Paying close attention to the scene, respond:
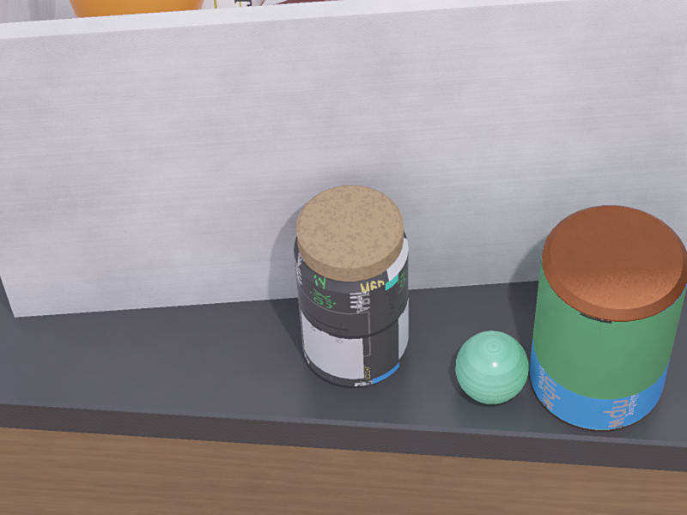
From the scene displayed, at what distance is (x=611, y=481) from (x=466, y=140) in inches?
46.12

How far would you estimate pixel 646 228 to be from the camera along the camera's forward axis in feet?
2.578

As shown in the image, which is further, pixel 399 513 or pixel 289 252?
pixel 399 513

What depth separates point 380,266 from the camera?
783 millimetres

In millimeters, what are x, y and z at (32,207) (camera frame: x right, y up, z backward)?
(-167, 27, -826)

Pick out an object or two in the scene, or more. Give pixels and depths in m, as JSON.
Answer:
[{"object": "ball", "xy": [491, 367], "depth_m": 0.825}]

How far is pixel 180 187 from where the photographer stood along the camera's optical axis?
0.821 metres

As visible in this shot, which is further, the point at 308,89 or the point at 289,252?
the point at 289,252

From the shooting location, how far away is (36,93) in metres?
0.759

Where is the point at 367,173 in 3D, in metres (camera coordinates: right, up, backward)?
(0.013, 0.045, -0.821)

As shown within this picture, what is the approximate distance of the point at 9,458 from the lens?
1946 mm

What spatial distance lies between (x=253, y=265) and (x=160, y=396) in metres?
0.090

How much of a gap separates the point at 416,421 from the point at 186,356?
13.8cm

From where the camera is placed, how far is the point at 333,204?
0.800 m

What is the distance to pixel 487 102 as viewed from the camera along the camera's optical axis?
78.4 centimetres

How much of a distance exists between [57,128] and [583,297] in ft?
0.907

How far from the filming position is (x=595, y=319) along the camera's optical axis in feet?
2.492

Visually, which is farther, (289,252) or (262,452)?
(262,452)
